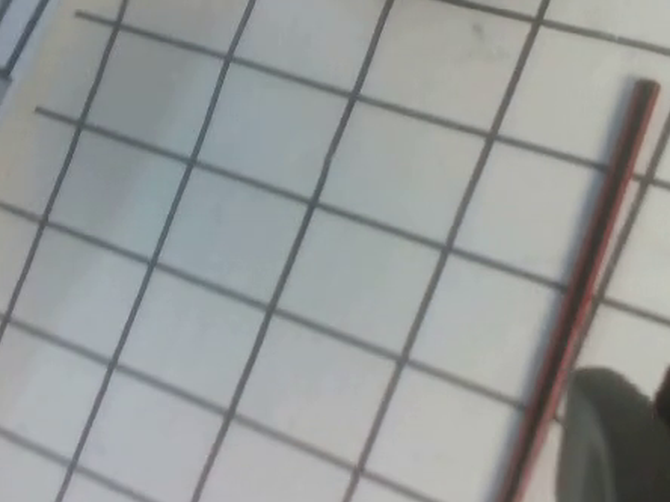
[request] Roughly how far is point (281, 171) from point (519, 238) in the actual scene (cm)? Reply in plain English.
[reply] About 8.6 cm apart.
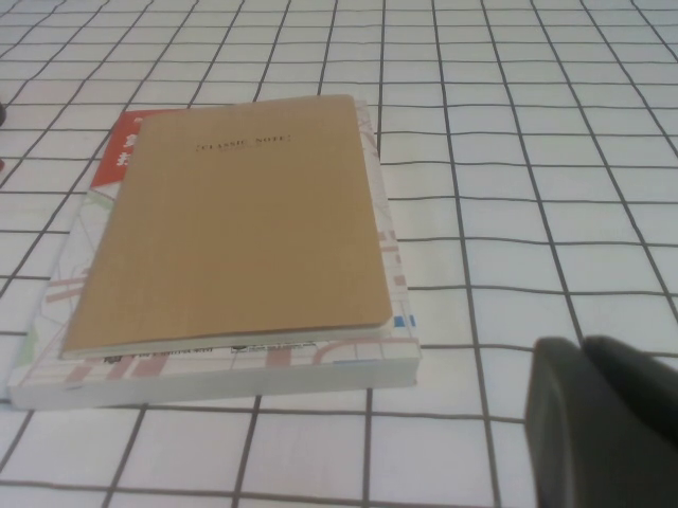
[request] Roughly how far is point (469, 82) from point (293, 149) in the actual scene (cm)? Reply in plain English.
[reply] About 19.7 cm apart.
